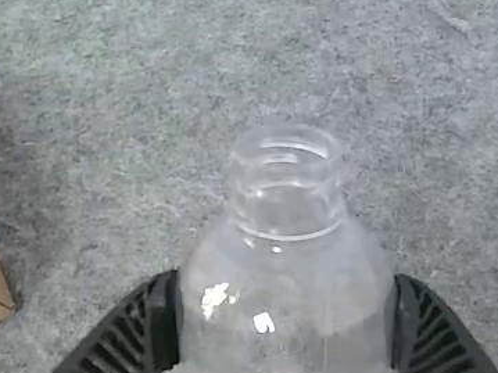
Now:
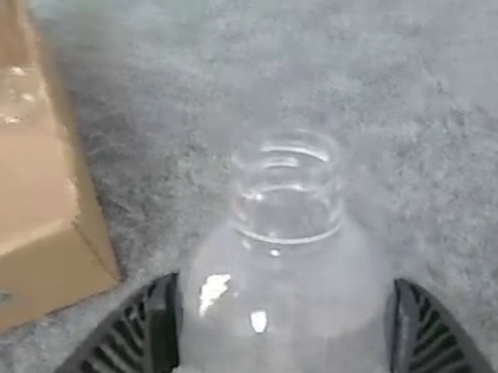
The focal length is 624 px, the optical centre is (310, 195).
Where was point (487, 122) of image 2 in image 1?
[390, 86]
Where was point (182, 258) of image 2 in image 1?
[80, 274]
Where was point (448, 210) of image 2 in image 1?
[359, 183]
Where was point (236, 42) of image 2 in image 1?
[119, 30]
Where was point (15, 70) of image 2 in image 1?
out of view
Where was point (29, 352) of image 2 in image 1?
out of view
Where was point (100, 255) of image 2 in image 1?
out of view
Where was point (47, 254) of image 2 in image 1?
out of view
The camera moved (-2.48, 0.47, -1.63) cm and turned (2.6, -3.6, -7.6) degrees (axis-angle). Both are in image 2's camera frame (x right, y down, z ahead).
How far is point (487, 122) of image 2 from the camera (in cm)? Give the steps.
Same point in image 1: (390, 86)
Lens distortion: small
With the camera's turn undone = (390, 86) rotated by (-2.6, 3.6, 7.6) degrees = (441, 128)
Disparity in x = 441 - 487 = -46 px
Pixels from centre = 441 - 310 = 131 px
Depth = (focal length * move right - pixels from centre * move ahead) / disparity = (624 * (-2.48) - 131 * (-1.63)) / (-46) = (-1547.52 - (-213.53)) / (-46) = -1333.99 / (-46) = 29.0 cm
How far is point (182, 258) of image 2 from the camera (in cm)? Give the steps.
Same point in image 1: (80, 274)
Lens distortion: small
With the camera's turn undone = (80, 274) rotated by (-2.6, 3.6, 7.6) degrees = (112, 273)
Disparity in x = 112 - 182 = -70 px
Pixels from centre = 112 - 310 = -198 px
Depth = (focal length * move right - pixels from centre * move ahead) / disparity = (624 * (-2.48) - (-198) * (-1.63)) / (-70) = (-1547.52 - 322.74) / (-70) = -1870.26 / (-70) = 26.7 cm
